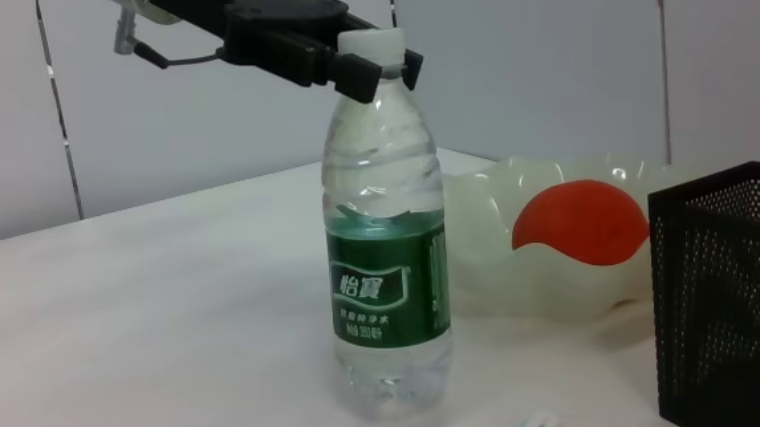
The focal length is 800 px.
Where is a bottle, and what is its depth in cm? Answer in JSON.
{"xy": [383, 198], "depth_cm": 37.5}
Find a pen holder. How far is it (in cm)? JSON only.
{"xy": [704, 220], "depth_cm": 33.4}
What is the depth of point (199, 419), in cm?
43.5
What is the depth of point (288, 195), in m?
0.86
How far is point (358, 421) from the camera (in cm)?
41.3
